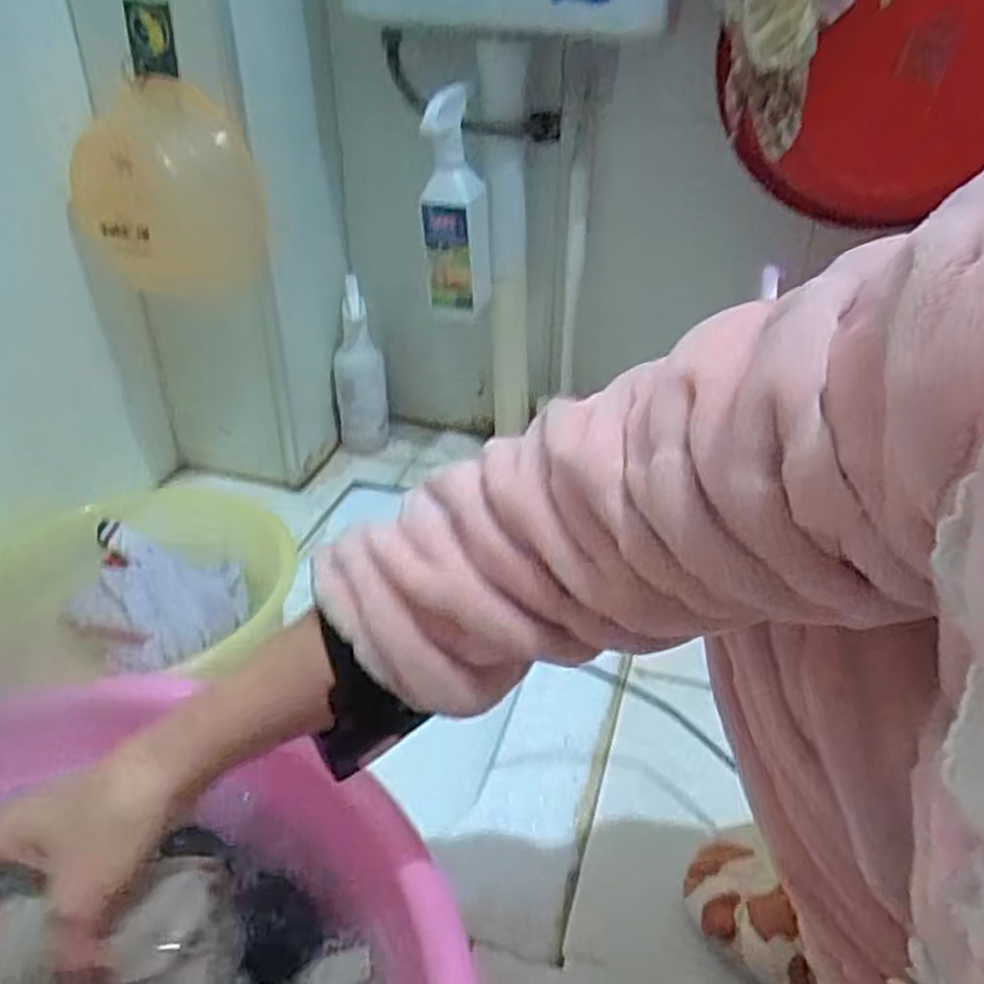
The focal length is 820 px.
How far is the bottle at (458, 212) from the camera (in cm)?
93.7
